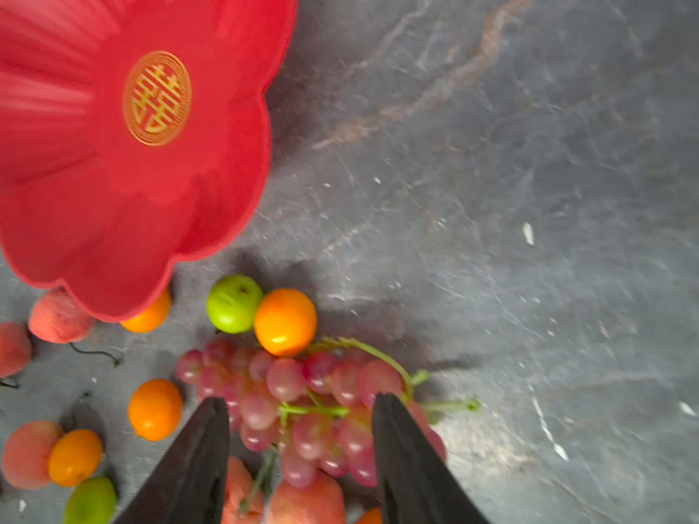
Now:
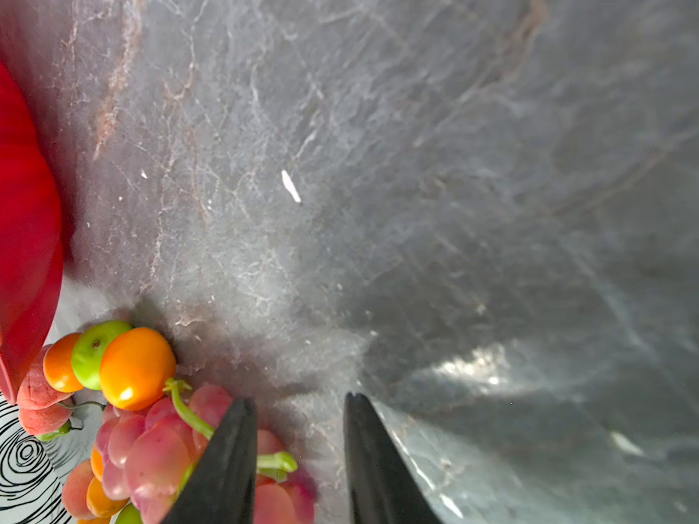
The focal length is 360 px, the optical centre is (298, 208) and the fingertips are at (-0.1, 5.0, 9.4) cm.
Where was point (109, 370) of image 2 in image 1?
[274, 315]
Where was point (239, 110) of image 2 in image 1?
[510, 179]
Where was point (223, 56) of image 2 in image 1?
[514, 147]
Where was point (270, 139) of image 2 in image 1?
[526, 203]
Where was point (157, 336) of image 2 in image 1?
[309, 301]
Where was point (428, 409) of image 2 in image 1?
[573, 385]
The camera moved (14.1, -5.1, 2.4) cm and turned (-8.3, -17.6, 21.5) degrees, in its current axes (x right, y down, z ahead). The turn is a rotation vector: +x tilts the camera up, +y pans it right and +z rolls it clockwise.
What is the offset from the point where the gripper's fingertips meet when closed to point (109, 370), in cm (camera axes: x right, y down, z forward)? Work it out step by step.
In image 1: (274, 315)
Lens distortion: small
Corrected for the turn = (274, 315) rotated by (8.3, 17.6, -21.5) degrees = (415, 245)
Parallax in x = 415 − 109 = 306 px
Pixels from centre = 415 − 298 = 117 px
Depth = (focal length × move right − pixels from centre × move ahead) / parallax = (360 × 14.1 − 117 × 2.4) / 306 = (5076 − 280.8) / 306 = 4795.2 / 306 = 15.7 cm
Right of the camera ≈ -8.2 cm
Down from the camera ≈ 6.7 cm
From the fingertips = (right, down, depth) − fingertips = (-8.2, 6.7, 15.7) − (-0.1, 5.0, 9.4) = (-8.1, 1.7, 6.3) cm
Between the fingers? no
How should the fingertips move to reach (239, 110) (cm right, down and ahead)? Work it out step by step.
In image 1: (510, 179)
Lens distortion: small
Corrected for the turn = (510, 179) rotated by (8.3, 17.6, -21.5) degrees = (663, -17)
Parallax in x = 663 − 239 = 424 px
Pixels from centre = 663 − 298 = 365 px
Depth = (focal length × move right − pixels from centre × move ahead) / parallax = (360 × 14.1 − 365 × 2.4) / 424 = (5076 − 876) / 424 = 4200 / 424 = 9.9 cm
Right of the camera ≈ -1.6 cm
Down from the camera ≈ -2.5 cm
From the fingertips = (right, down, depth) − fingertips = (-1.6, -2.5, 9.9) − (-0.1, 5.0, 9.4) = (-1.5, -7.5, 0.5) cm
Between the fingers? no
